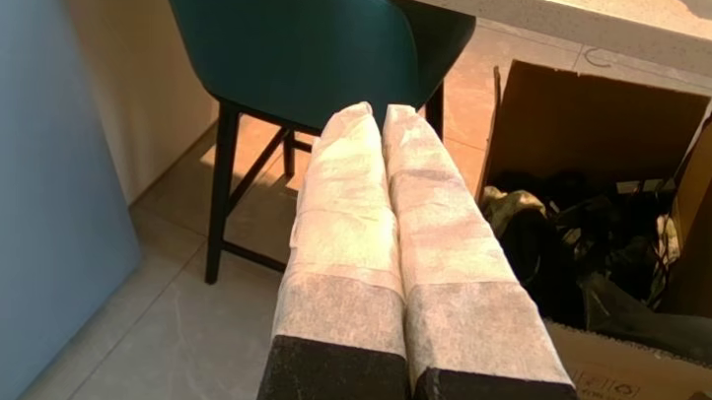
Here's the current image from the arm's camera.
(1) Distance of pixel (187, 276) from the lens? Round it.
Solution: I'd say 146cm.
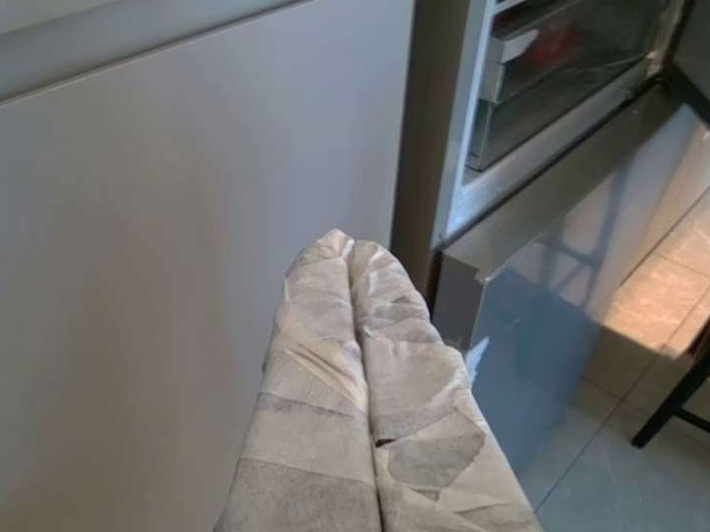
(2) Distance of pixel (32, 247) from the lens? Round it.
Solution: I'd say 35cm.
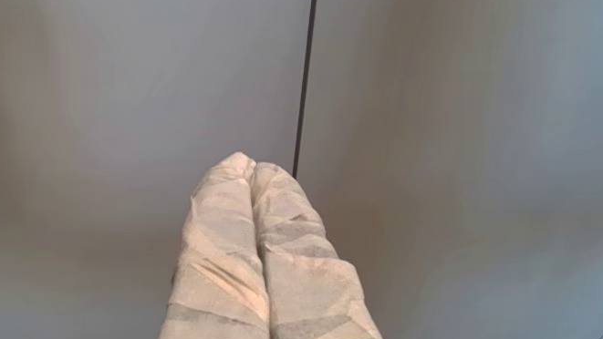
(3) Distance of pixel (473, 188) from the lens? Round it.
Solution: I'd say 66cm.
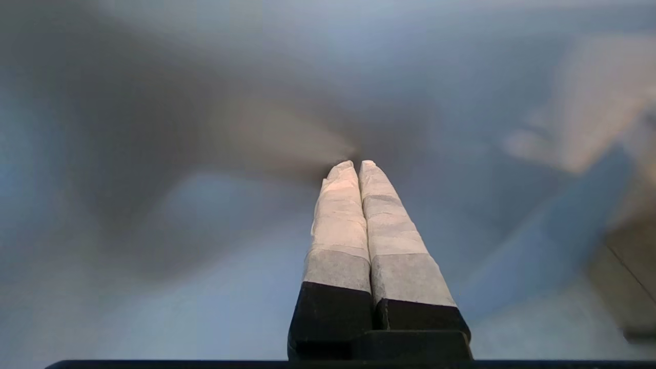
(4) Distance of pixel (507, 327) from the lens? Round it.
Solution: I'd say 96cm.
